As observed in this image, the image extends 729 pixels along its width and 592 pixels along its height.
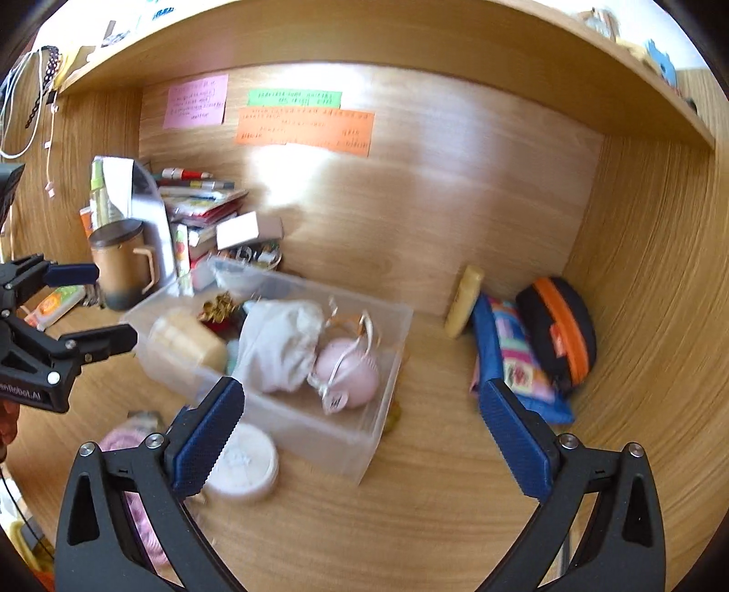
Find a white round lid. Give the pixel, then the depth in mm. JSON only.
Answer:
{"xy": [243, 460], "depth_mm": 170}

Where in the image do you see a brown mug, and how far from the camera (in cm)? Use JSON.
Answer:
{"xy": [121, 267], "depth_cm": 27.4}

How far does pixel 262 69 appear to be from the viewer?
0.283 m

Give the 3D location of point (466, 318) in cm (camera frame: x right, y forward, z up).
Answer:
(14.4, 36.3, -2.2)

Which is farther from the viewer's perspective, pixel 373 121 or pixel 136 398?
pixel 373 121

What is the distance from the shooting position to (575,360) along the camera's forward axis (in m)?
0.221

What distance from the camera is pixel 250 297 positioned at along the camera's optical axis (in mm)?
348

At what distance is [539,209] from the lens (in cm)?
31.1

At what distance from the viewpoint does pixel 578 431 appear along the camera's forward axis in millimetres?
218

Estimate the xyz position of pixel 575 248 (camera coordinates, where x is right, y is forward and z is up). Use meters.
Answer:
(0.308, 0.311, 0.078)

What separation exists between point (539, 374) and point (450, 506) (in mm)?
165

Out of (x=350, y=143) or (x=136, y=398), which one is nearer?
(x=136, y=398)

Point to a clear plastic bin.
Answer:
(291, 418)

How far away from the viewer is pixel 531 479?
5.7 centimetres

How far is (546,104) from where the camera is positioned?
23.3cm

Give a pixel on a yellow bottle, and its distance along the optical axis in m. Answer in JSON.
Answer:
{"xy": [464, 300], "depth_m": 0.351}

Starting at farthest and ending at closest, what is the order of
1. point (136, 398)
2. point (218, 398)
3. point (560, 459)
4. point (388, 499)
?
point (136, 398) → point (388, 499) → point (218, 398) → point (560, 459)

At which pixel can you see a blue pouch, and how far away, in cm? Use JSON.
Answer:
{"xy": [510, 359], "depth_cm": 26.0}

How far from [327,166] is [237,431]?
334 mm

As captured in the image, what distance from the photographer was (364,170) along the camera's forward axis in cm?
34.7

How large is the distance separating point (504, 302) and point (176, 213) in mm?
463

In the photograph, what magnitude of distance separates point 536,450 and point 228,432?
10.1cm

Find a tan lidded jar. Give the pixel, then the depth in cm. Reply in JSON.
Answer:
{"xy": [187, 339], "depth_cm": 21.9}
